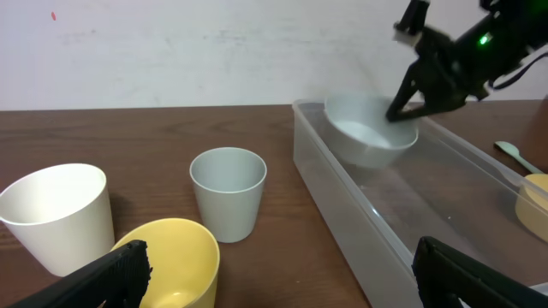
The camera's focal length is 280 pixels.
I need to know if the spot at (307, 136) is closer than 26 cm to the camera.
No
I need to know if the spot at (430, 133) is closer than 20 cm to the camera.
No
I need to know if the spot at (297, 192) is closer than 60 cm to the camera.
Yes
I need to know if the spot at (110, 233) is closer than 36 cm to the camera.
Yes
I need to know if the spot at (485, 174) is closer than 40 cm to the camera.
Yes
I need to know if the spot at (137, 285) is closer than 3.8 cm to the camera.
No
